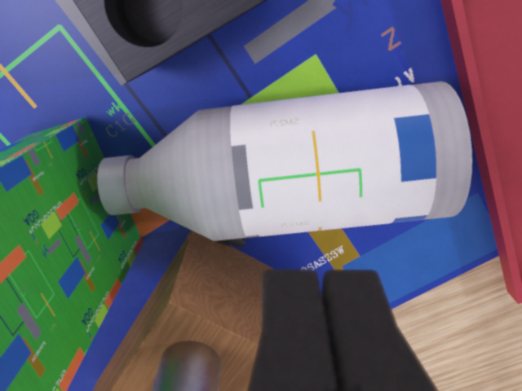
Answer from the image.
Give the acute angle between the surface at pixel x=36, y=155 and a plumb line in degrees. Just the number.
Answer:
0
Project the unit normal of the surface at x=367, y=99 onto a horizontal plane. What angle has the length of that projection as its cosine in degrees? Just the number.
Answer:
18
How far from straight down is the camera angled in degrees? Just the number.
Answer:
23
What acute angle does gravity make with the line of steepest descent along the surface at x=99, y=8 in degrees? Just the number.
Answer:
89
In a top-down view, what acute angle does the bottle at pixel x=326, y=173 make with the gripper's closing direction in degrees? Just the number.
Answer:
7
